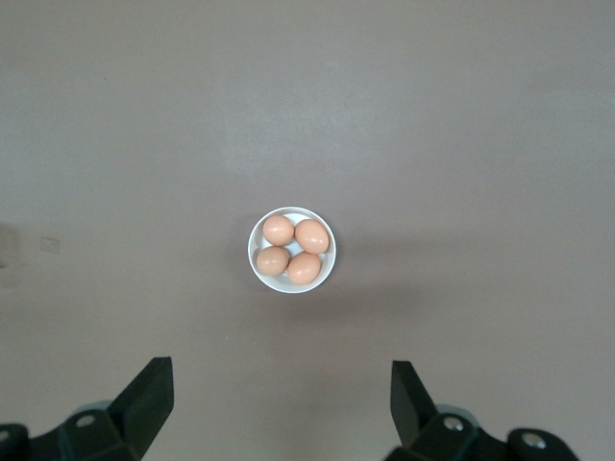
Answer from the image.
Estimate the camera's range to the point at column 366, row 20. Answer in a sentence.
The distance from the camera to the point at column 366, row 20 is 50.5 cm.
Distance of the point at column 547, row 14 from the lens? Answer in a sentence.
From the viewpoint of this photo, the point at column 547, row 14 is 49.7 cm away.
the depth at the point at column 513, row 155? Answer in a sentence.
The image puts the point at column 513, row 155 at a depth of 52.2 cm.
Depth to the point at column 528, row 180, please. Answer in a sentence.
The range from the camera to the point at column 528, row 180 is 52.6 cm.
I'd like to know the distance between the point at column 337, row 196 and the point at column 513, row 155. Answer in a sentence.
The distance from the point at column 337, row 196 to the point at column 513, row 155 is 25.5 cm.
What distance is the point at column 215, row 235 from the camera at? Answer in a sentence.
In camera coordinates, the point at column 215, row 235 has a depth of 55.1 cm.
